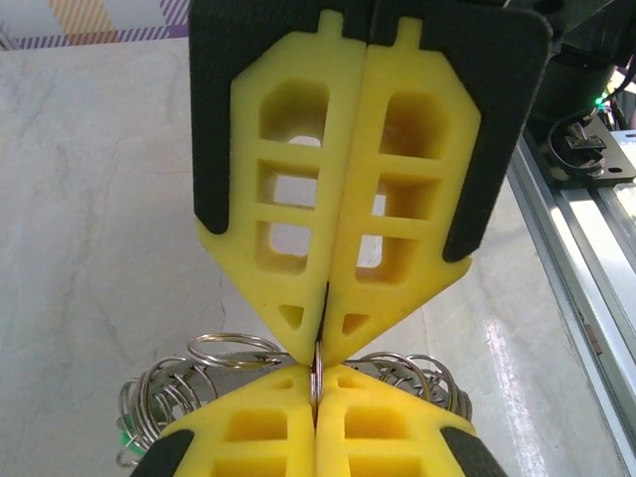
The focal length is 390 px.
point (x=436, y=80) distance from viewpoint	6.1 centimeters
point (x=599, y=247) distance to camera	29.0 centimeters
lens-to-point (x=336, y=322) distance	7.9 centimeters
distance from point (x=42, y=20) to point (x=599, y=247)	82.2 centimeters
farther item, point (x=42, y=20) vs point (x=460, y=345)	point (x=42, y=20)
